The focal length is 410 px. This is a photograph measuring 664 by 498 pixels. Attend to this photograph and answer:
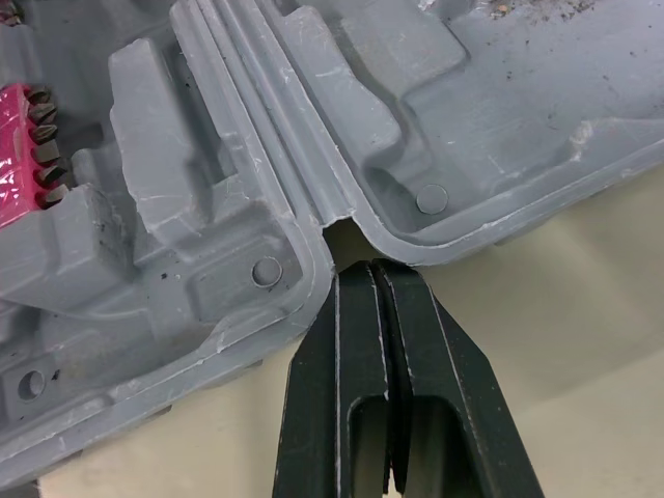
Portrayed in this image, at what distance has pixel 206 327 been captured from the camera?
0.105m

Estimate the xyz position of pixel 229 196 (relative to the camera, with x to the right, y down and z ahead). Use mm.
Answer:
(-28, -15, 112)

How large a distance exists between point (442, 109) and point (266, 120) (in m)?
0.049

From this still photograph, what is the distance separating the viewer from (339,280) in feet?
0.262

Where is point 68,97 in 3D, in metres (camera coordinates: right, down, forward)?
(-0.093, -0.055, 0.143)

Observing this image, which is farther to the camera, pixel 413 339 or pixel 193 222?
pixel 193 222

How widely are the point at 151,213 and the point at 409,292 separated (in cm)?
7.2

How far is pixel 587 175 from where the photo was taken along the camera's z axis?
0.081m

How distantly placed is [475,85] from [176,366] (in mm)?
106

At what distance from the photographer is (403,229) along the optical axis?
0.095m

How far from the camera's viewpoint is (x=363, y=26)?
0.121 m

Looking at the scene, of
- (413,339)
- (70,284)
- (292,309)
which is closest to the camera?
(413,339)

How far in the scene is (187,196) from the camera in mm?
107

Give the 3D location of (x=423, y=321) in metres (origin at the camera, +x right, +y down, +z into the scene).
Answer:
(0.015, 0.012, 0.068)

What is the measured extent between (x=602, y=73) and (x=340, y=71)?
72mm

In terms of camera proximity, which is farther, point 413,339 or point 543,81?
point 543,81

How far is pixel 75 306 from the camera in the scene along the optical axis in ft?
0.372

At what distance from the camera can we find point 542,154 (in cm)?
10.1

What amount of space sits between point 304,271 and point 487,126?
0.214 feet

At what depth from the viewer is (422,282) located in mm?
76

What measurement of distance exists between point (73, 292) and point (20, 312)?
2.6cm

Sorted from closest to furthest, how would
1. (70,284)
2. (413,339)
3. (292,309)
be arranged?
(413,339)
(292,309)
(70,284)
